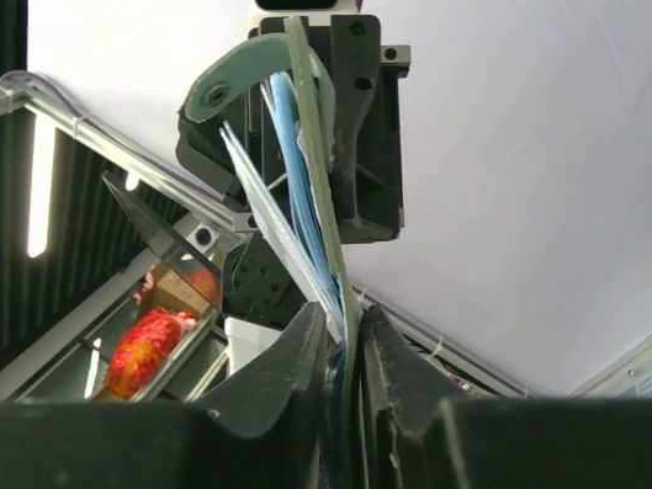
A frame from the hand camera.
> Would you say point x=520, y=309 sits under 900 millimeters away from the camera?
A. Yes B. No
A
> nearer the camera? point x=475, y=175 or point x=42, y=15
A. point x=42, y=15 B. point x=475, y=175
B
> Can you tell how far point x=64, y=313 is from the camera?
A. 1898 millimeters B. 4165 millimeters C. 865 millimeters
B
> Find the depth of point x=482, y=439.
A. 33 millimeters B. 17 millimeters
A
